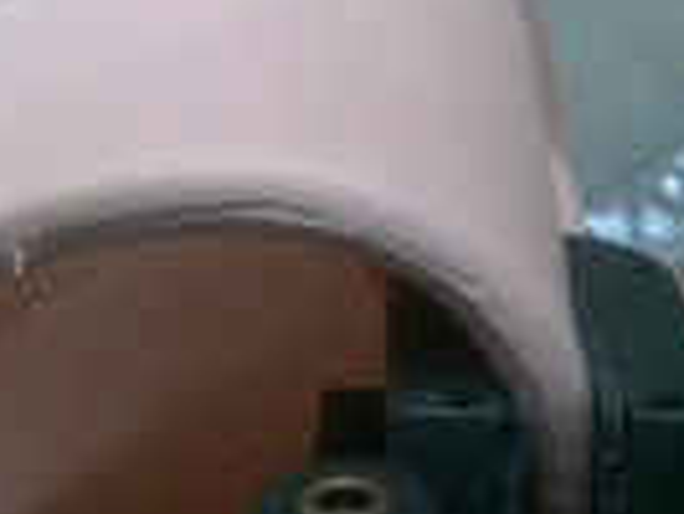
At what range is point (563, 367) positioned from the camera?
0.278ft

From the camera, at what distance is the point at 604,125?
0.27 m

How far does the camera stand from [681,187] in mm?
254

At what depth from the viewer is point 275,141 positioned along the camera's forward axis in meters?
0.08

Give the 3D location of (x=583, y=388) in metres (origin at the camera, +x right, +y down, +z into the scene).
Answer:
(0.019, 0.010, 0.085)

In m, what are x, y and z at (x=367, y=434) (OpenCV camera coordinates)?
(0.002, 0.015, 0.092)

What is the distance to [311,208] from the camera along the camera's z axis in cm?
8.0

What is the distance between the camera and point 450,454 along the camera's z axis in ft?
0.26

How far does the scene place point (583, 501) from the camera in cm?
8.5

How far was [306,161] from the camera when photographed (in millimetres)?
81

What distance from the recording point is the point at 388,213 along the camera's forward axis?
0.266 feet

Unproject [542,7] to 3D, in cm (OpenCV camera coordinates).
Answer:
(5.2, -6.4, 29.0)
